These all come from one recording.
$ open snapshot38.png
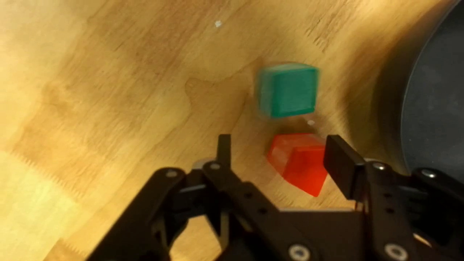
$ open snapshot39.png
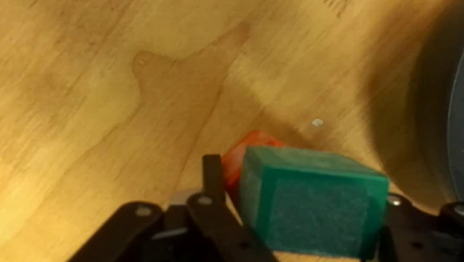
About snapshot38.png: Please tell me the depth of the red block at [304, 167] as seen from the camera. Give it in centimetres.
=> 17.8
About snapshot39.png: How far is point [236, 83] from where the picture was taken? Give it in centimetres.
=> 21.1
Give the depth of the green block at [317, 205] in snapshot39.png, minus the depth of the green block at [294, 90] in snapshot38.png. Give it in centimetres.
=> -5.9
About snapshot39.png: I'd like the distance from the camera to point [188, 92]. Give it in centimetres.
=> 21.0
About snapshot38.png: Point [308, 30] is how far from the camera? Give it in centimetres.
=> 19.7
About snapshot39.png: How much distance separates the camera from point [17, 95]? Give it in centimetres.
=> 20.2
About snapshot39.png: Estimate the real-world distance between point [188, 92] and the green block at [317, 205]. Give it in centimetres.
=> 11.6
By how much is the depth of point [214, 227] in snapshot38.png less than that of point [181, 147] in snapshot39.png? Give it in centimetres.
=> 9.7
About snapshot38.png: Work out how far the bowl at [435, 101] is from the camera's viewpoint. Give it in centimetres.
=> 21.2
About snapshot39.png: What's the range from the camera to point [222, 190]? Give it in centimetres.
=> 13.4
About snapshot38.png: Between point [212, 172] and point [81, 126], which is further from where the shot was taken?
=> point [81, 126]
